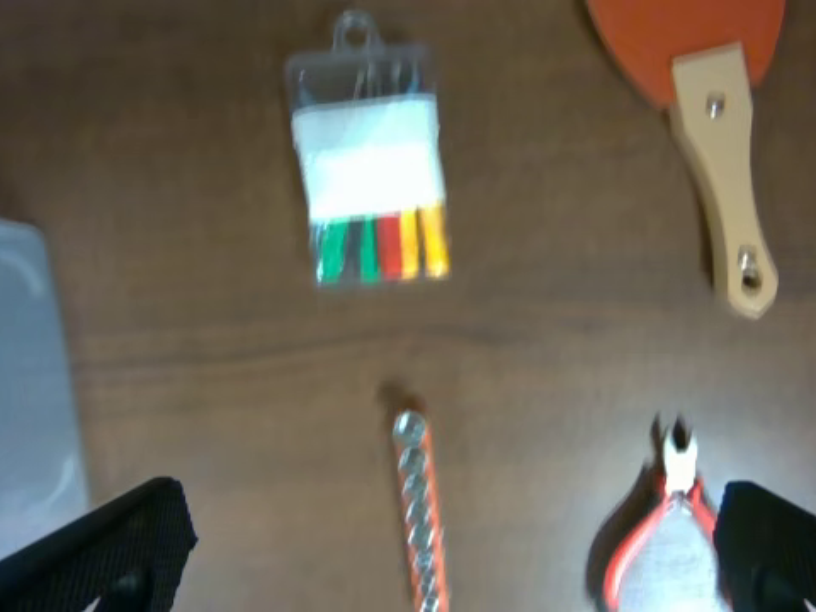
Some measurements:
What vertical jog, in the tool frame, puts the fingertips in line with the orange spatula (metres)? Up 0.075m.
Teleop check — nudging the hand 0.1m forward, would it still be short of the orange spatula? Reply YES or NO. YES.
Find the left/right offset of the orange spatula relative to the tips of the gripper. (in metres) Right 0.119m.
